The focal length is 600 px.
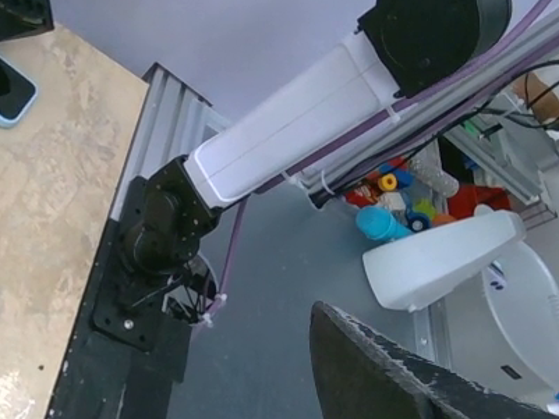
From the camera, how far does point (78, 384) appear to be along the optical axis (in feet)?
1.670

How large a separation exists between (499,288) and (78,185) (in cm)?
93.1

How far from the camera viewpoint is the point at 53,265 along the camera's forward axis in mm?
551

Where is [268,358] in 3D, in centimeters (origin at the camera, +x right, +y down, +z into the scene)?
(-1.5, 16.9, 68.7)

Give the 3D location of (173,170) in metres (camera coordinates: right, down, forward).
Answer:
(-0.095, -0.035, 0.525)

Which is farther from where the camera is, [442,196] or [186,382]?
[442,196]

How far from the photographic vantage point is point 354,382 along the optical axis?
11.6 cm

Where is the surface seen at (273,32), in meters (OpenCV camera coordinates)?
(-0.010, -0.220, 0.755)

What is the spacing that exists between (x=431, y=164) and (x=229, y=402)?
711 millimetres

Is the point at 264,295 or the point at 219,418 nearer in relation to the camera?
the point at 219,418

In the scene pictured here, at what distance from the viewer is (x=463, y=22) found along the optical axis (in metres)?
0.372

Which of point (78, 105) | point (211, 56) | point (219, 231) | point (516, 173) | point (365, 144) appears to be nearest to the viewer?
point (78, 105)

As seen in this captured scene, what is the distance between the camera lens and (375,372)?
0.105 m

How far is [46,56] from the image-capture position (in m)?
0.672

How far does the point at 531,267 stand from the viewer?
4.406 ft

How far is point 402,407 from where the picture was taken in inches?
3.70

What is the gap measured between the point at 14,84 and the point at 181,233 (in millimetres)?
258

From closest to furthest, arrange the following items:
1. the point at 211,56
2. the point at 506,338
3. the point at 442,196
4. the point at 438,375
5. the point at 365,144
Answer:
1. the point at 438,375
2. the point at 211,56
3. the point at 365,144
4. the point at 506,338
5. the point at 442,196

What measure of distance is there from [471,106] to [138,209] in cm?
42.3

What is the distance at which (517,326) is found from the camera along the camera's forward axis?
120.7cm

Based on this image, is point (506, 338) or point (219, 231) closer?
point (219, 231)

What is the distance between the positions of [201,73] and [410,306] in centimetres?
45.3

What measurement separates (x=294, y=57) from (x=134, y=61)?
215 mm
